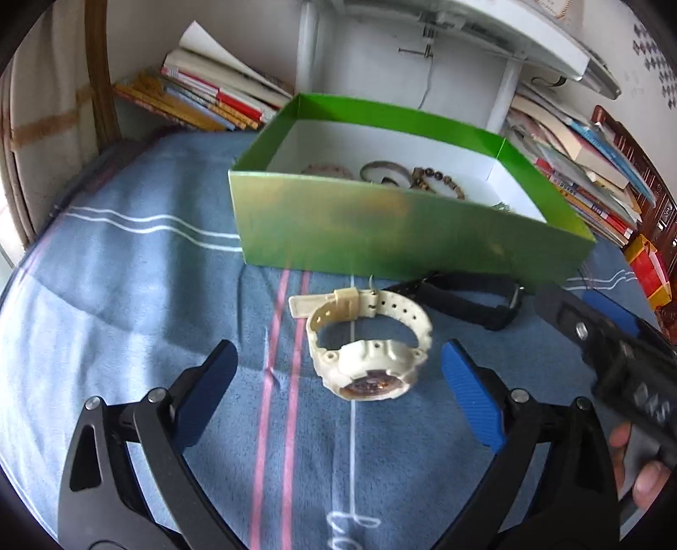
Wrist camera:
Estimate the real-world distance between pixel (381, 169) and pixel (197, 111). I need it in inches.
11.0 inches.
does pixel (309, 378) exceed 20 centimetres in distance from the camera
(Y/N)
N.
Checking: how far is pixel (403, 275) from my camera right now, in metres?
0.170 metres.
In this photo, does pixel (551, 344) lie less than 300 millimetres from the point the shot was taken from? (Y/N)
Y.
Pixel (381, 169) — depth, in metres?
0.267 metres.
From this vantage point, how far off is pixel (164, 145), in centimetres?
28.3 centimetres.
